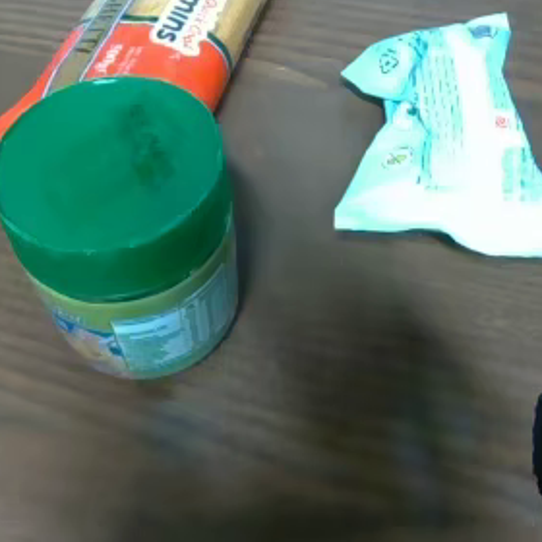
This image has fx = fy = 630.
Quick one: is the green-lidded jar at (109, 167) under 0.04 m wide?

Nope.

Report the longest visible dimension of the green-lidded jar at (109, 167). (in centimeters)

Best guess, 9.5 cm.

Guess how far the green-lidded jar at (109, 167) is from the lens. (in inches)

I'd estimate 6.7 in.

